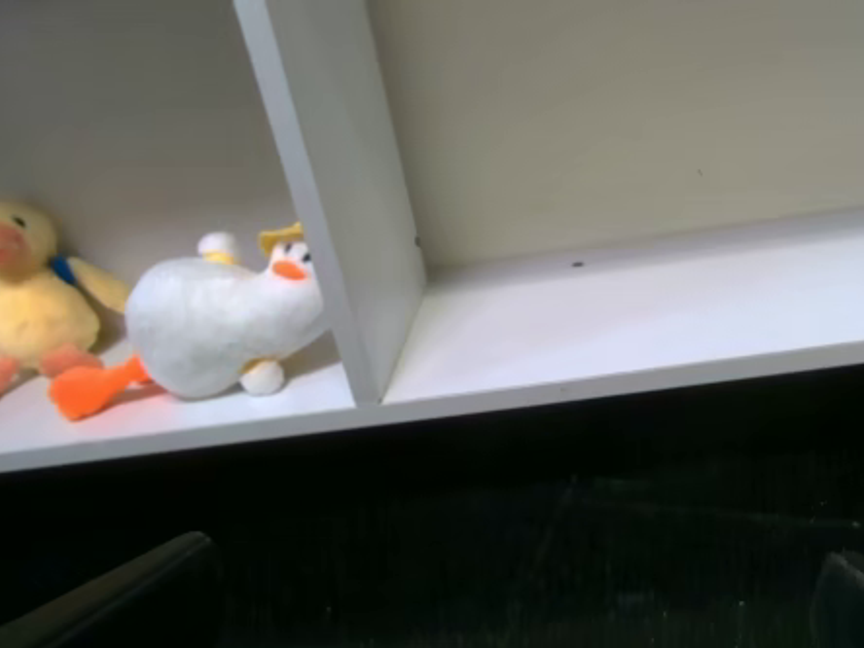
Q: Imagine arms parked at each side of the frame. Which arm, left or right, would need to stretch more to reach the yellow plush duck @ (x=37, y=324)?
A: right
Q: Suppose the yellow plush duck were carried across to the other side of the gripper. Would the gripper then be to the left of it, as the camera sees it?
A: yes
